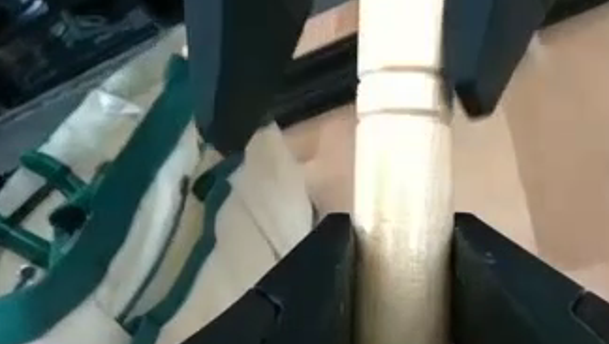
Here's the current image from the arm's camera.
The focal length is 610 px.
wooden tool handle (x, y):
(405, 168)
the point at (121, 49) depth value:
3.579 m
